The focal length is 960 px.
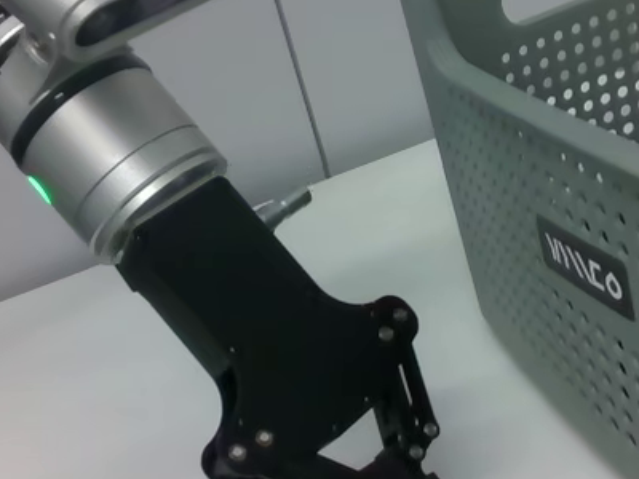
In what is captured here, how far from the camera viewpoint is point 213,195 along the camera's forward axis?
31.9cm

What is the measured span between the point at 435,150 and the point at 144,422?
306 millimetres

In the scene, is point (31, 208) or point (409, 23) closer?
point (409, 23)

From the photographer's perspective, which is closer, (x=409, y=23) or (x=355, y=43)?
(x=409, y=23)

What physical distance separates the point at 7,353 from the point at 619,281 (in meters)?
0.426

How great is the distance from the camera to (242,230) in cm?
32.0

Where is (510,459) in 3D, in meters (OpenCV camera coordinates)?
(0.080, 0.092, 0.403)

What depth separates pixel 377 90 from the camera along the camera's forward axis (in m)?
0.719

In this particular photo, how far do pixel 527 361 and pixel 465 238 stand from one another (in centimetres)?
6.5

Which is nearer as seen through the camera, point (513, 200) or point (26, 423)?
point (513, 200)

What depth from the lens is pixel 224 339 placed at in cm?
31.1

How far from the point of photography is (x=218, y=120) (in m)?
0.695

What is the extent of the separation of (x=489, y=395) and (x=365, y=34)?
1.121 ft

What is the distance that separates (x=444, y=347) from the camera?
1.591ft

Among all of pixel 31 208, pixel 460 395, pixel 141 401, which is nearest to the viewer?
pixel 460 395

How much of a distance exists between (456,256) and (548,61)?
12.9 cm

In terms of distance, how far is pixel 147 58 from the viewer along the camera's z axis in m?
0.665

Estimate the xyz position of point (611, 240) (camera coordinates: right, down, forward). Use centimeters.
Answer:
(9.0, 0.0, 29.7)

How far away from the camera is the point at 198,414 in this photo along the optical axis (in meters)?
0.496

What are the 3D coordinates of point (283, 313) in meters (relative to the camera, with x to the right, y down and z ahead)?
(-0.012, 0.025, 0.319)

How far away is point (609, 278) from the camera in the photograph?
1.012 feet

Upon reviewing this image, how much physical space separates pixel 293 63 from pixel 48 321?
0.807 ft

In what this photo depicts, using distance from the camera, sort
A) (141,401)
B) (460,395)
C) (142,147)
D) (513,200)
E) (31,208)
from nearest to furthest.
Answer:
(142,147) → (513,200) → (460,395) → (141,401) → (31,208)
